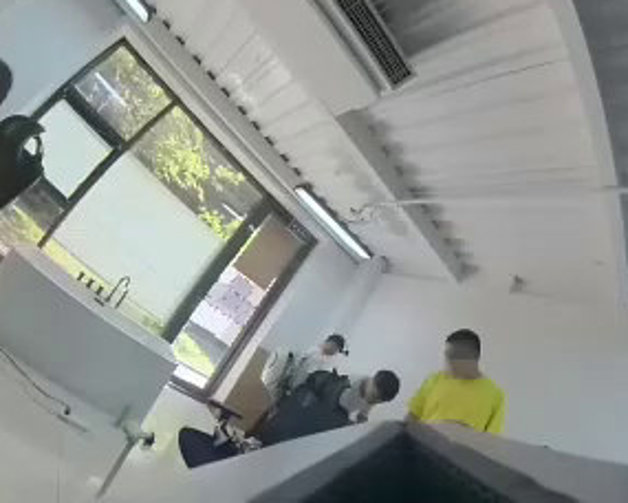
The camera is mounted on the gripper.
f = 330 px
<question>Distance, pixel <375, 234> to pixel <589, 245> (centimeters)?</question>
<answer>401.5 cm</answer>
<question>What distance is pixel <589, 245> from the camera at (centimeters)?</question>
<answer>315.5 cm</answer>
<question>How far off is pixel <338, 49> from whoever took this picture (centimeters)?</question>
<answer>280.6 cm</answer>
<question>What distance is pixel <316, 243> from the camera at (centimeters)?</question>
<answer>767.7 cm</answer>
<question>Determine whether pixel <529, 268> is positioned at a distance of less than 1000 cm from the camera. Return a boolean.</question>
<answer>true</answer>
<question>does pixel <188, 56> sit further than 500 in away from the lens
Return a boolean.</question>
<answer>false</answer>
